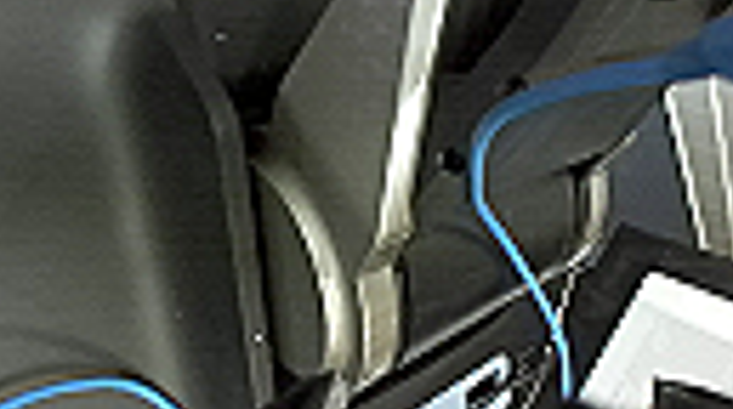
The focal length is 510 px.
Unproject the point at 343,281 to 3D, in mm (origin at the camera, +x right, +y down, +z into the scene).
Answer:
(-8, 28, 190)

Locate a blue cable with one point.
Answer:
(514, 252)

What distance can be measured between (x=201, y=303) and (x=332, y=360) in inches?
2.68

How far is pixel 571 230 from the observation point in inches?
10.35

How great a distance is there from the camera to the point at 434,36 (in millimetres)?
148

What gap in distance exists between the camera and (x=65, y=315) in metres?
0.213

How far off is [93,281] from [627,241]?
906 millimetres

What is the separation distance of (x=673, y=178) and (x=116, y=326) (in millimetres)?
1546

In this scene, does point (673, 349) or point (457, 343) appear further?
point (673, 349)

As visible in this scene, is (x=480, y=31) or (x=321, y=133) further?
(x=321, y=133)

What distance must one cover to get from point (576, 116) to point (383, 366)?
124mm

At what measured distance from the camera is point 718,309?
0.774 metres

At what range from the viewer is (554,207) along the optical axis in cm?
24.6

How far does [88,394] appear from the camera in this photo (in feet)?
0.730

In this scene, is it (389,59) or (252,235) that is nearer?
(389,59)

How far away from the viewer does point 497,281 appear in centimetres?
23.9

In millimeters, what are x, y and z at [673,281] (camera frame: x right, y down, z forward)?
(519, 130, 829)

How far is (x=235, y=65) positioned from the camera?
0.866 feet
